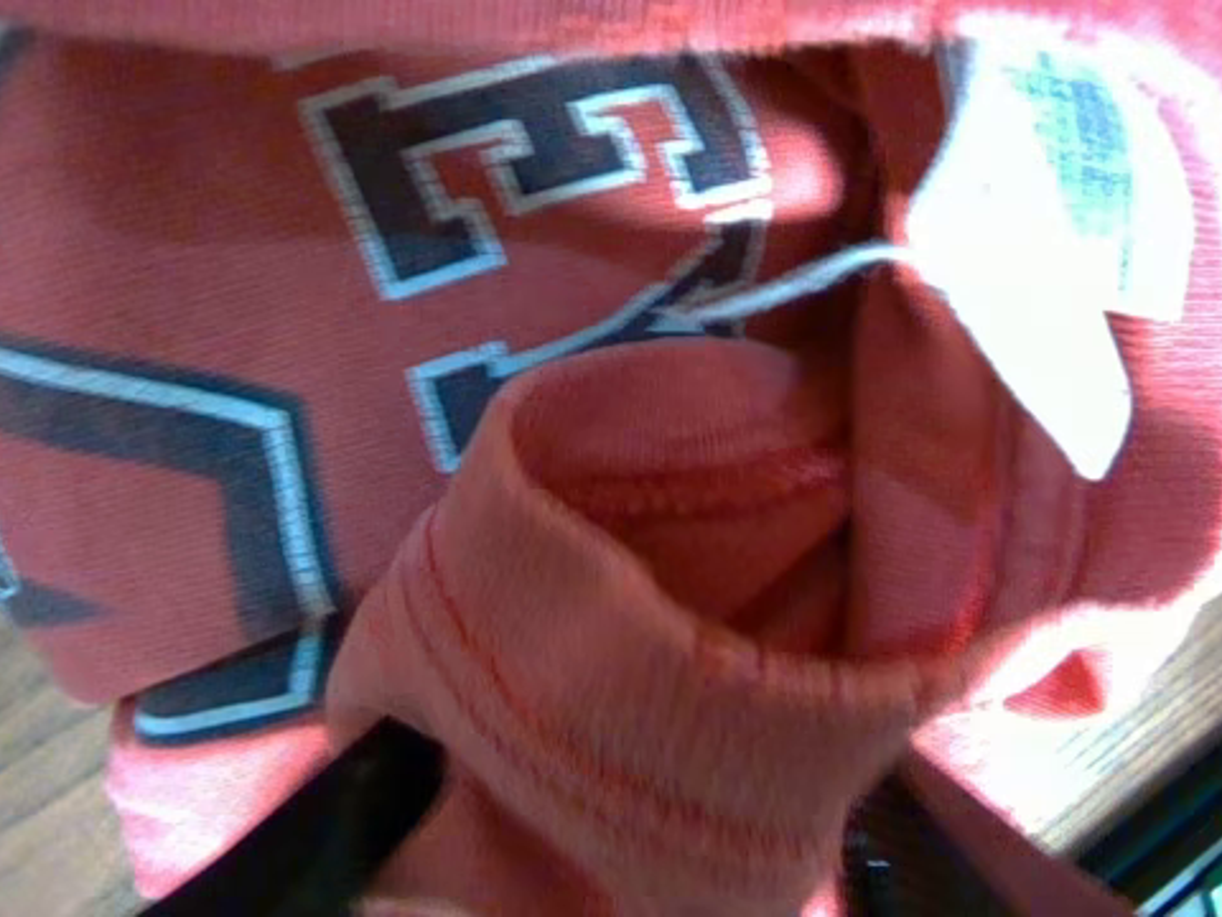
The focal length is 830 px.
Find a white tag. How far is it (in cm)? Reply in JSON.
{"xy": [1027, 238], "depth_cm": 8.0}
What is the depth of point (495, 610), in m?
0.074
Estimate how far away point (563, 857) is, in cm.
7.5
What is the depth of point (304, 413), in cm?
8.1
